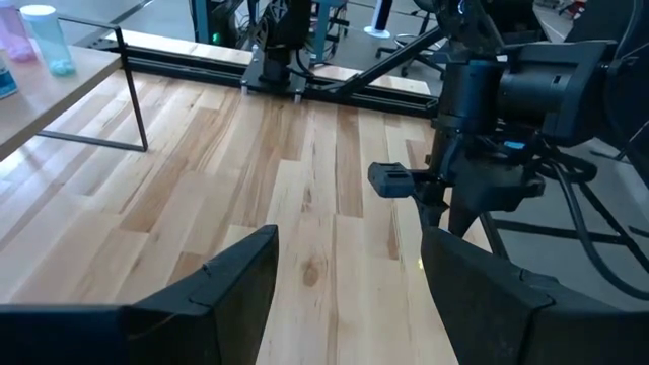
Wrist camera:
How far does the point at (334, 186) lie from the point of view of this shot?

That's 50.4 centimeters.

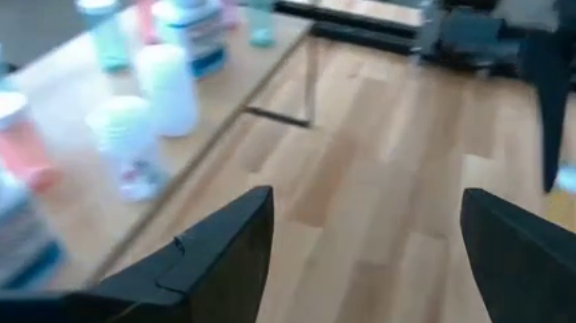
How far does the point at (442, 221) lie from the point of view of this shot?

That's 44.9 centimeters.

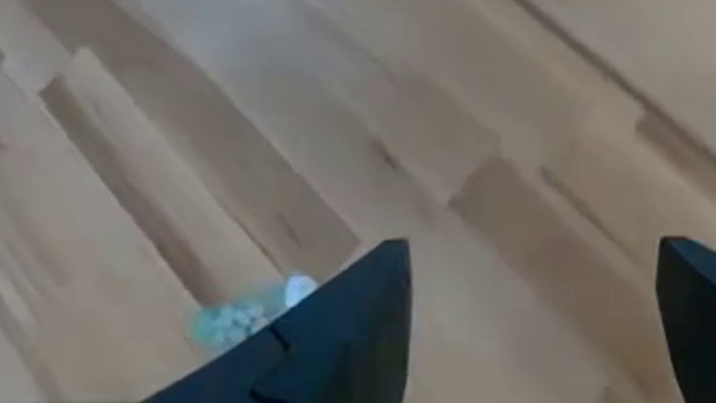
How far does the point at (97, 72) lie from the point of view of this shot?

That's 44.7 centimeters.

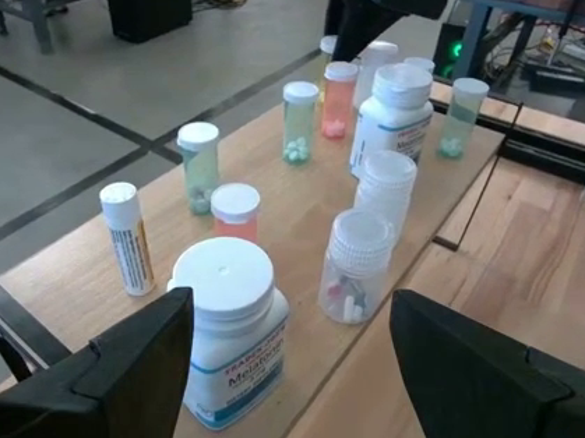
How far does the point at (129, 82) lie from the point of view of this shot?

That's 264.6 centimeters.

